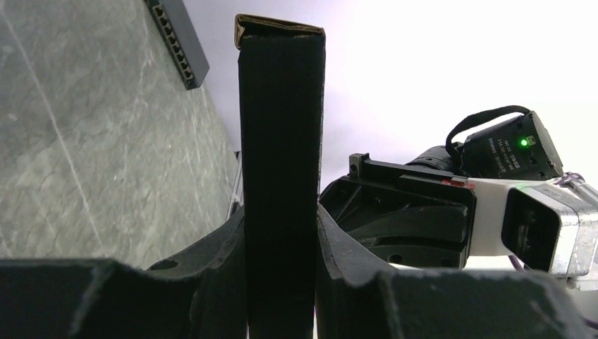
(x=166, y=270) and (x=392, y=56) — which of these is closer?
(x=166, y=270)

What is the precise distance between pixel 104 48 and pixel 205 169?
26.4cm

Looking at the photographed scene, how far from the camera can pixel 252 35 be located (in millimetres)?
85

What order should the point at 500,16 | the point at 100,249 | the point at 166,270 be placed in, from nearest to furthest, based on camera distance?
the point at 166,270 → the point at 100,249 → the point at 500,16

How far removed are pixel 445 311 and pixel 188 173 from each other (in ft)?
1.636

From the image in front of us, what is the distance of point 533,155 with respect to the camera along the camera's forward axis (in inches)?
8.91

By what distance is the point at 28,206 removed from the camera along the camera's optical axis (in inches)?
8.77

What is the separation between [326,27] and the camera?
2.165 ft

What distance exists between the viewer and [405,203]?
21.3 centimetres

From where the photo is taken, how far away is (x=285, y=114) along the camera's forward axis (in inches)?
3.53

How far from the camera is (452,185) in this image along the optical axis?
0.657 feet

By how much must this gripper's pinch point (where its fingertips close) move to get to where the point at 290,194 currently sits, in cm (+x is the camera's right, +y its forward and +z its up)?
(0.4, -5.1, 1.0)

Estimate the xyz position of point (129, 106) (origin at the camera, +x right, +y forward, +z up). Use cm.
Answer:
(-20.6, 36.8, 7.8)

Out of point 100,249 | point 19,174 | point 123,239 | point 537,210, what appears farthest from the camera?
point 123,239

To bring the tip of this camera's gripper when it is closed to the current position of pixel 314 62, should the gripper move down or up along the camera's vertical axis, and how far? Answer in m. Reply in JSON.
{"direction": "up", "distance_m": 0.048}

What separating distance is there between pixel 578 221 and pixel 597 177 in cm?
116.5

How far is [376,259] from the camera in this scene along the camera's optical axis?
3.16 inches

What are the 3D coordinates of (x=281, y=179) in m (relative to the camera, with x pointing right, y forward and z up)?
(-0.005, 0.096, -0.002)

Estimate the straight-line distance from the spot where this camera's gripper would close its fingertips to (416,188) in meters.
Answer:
0.109

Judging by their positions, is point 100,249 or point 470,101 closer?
point 100,249

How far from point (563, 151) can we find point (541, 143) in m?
0.940

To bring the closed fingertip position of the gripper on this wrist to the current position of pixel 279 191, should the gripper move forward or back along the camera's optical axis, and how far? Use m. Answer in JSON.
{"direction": "back", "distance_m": 0.052}

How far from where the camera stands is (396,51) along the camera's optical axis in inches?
27.52

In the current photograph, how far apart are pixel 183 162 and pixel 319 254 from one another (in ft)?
1.430

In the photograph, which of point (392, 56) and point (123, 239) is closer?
point (123, 239)

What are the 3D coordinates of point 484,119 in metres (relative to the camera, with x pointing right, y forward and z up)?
(0.180, 0.293, 0.051)

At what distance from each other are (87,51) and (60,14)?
0.038 m
